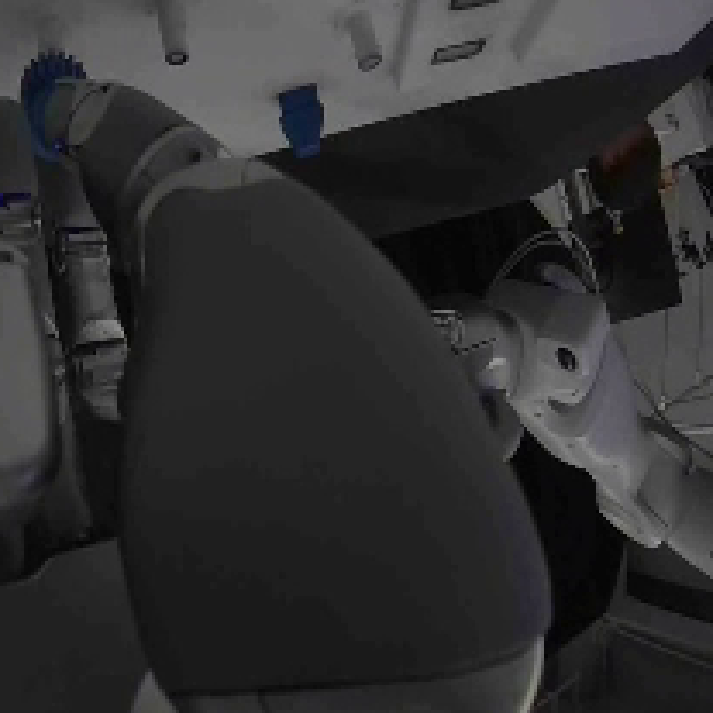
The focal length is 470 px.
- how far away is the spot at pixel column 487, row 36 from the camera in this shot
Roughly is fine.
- ~19 cm
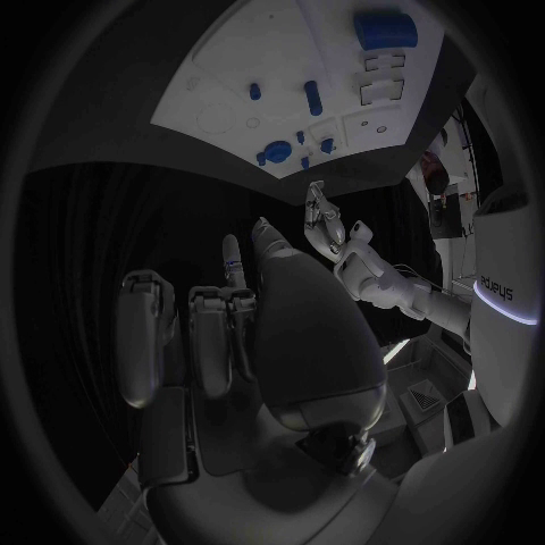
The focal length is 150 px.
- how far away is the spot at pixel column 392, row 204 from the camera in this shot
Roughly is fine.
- ~98 cm
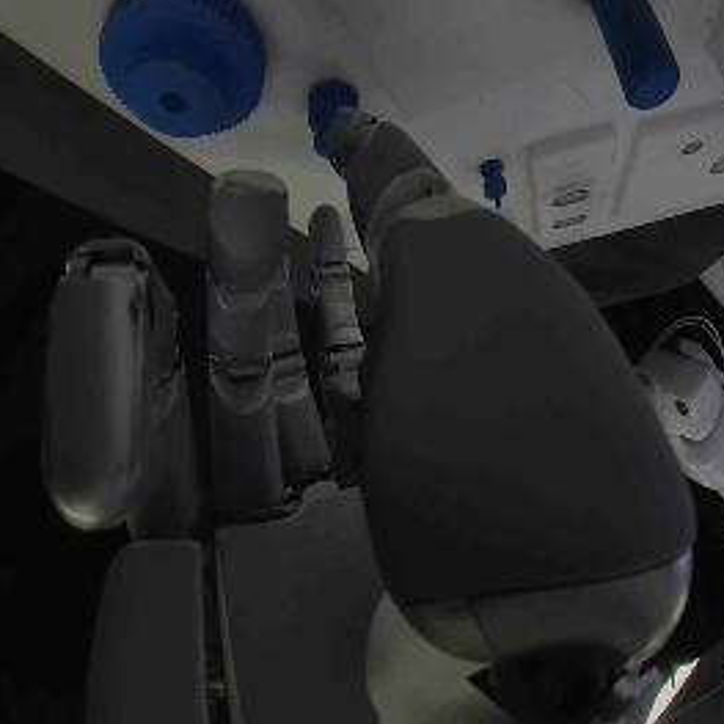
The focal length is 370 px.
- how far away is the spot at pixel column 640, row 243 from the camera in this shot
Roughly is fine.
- ~32 cm
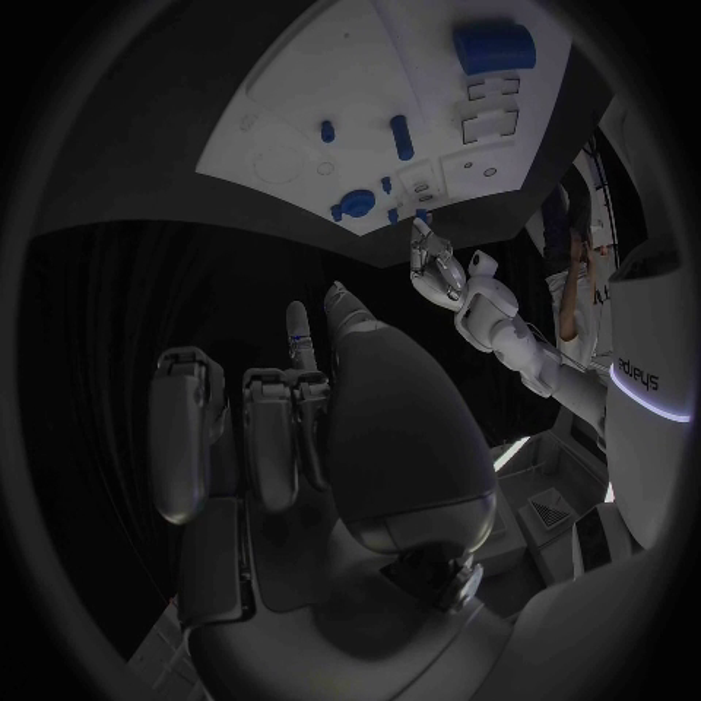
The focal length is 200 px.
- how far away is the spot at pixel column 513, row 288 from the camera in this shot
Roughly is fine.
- ~98 cm
